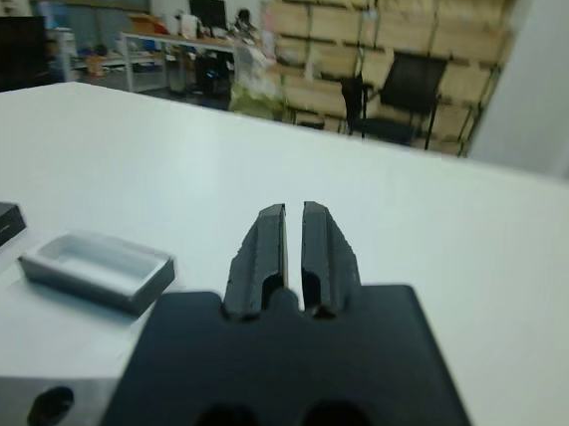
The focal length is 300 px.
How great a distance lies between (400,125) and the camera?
2249 millimetres

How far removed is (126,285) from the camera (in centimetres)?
21.8

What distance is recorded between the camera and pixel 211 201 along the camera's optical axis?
14.83 inches

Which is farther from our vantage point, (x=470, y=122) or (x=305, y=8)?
(x=305, y=8)

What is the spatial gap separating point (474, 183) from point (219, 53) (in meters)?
4.116

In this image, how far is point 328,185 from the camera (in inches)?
17.90

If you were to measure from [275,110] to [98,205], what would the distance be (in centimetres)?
235.3

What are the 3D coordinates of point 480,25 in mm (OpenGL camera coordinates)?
(1503, 1439, -2238)

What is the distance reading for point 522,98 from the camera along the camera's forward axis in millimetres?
1902

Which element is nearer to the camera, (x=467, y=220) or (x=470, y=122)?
(x=467, y=220)

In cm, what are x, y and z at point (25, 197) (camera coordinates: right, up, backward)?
(-29.3, 1.7, -33.8)

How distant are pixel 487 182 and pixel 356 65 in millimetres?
2622

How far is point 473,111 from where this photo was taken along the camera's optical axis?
94.91 inches

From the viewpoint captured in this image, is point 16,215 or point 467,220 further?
point 467,220

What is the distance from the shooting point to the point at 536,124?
1.756 metres

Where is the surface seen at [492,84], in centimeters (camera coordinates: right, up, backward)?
(164.3, 101.9, -230.4)

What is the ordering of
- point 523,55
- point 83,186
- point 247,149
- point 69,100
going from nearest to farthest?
1. point 83,186
2. point 247,149
3. point 69,100
4. point 523,55

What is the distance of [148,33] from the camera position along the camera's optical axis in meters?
3.513

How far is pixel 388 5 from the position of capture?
8.312ft

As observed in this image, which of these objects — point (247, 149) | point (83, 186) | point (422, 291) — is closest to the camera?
point (422, 291)

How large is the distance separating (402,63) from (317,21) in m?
1.012

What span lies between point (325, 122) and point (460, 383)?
8.881ft

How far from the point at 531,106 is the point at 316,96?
5.141 ft
